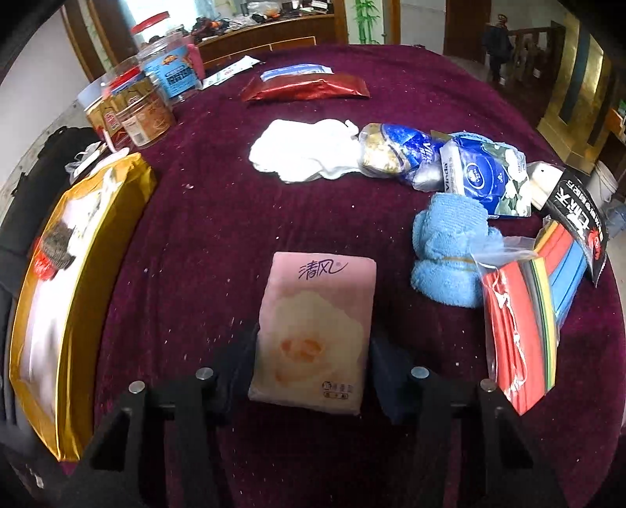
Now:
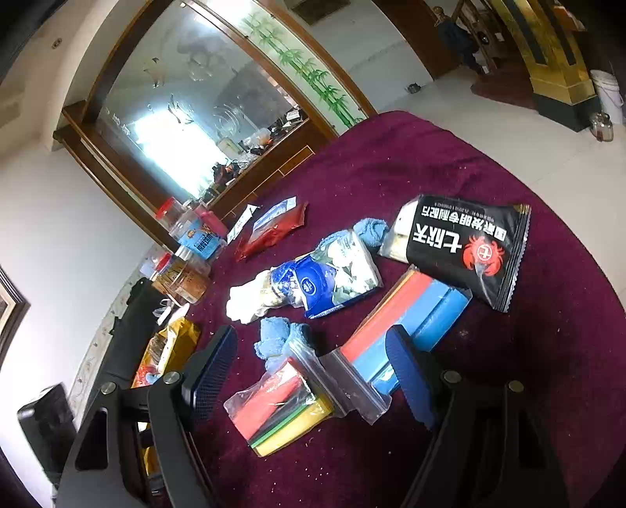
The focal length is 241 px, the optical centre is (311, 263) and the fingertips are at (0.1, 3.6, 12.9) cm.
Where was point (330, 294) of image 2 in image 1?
[497, 199]
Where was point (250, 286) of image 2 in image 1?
[325, 129]
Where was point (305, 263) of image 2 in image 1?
[474, 148]
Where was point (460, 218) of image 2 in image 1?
[590, 210]
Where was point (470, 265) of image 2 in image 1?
[590, 245]
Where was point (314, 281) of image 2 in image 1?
[484, 175]
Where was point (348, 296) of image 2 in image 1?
[509, 212]
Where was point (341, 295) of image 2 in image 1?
[505, 206]
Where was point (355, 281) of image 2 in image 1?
[519, 201]
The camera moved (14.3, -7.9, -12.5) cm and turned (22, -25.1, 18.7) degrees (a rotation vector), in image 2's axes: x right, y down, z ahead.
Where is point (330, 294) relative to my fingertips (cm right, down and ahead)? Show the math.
Match in image 1: (497, 199)
Lens distortion: too large to triangulate
Depth ≈ 20.4 cm
Right of the camera = (x − centre x) × depth / focal length = (330 − 311) × 20.4 / 241 = 1.6 cm
Down from the camera = (y − centre y) × depth / focal length = (294 − 263) × 20.4 / 241 = 2.6 cm
From the fingertips = (right, down, depth) − fingertips = (1.6, 2.6, 20.4) − (0.1, 3.6, 12.9) = (1.5, -1.0, 7.5) cm
Between the fingers? no
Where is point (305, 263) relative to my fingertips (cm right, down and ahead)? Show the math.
Match in image 1: (474, 148)
Lens distortion: too large to triangulate
Depth ≈ 22.2 cm
Right of the camera = (x − centre x) × depth / focal length = (305 − 311) × 22.2 / 241 = -0.6 cm
Down from the camera = (y − centre y) × depth / focal length = (263 − 263) × 22.2 / 241 = 0.0 cm
From the fingertips = (right, down, depth) − fingertips = (-0.6, 0.0, 22.2) − (0.1, 3.6, 12.9) = (-0.7, -3.6, 9.3) cm
Between the fingers? no
